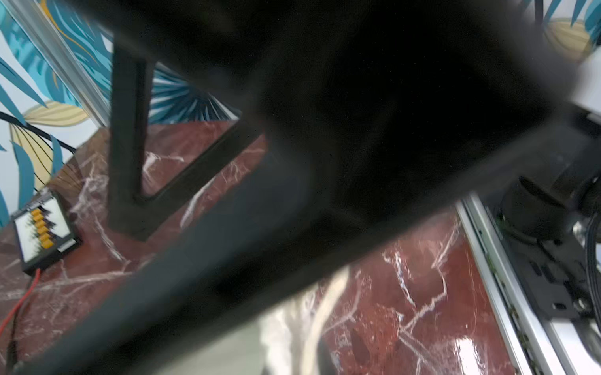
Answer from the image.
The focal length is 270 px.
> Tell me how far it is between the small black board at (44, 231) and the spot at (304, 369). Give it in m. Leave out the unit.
0.446
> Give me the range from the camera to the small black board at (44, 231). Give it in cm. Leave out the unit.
39.6
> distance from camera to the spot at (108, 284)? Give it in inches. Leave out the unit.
13.7
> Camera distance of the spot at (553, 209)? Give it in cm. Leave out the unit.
26.9
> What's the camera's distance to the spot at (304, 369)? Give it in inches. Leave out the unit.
7.0
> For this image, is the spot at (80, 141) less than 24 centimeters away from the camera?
No.
